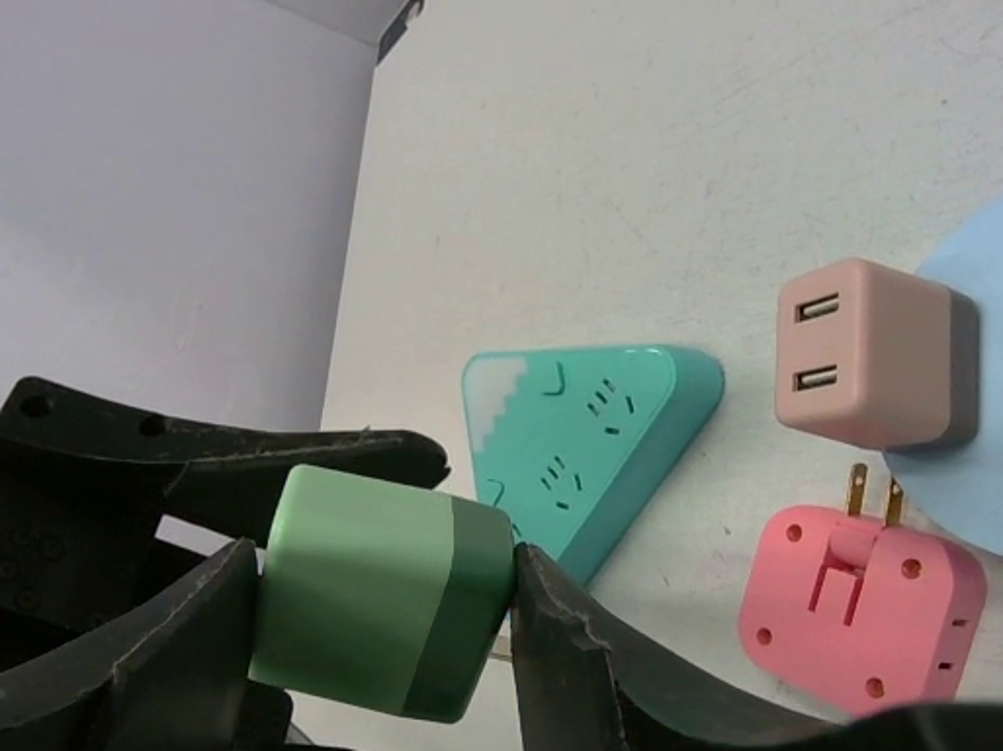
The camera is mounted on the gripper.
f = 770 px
**Question:** If the green plug were pulled directly toward the teal triangular power strip, would it move to the right or left in the image?
[A] left
[B] right
**Answer:** [B]

**Question:** Tapping the green plug on its right side as the camera sees it: will that move the green plug away from the teal triangular power strip?
[A] yes
[B] no
**Answer:** [A]

**Question:** If the teal triangular power strip and the green plug swapped places, would the teal triangular power strip look smaller to the camera afterward?
[A] yes
[B] no
**Answer:** [B]

